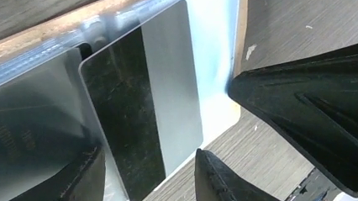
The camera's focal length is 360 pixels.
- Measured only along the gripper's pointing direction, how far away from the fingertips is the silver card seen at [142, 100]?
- The silver card seen at [142, 100]: 0.018 m.
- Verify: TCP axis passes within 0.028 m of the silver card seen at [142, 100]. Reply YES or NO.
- YES
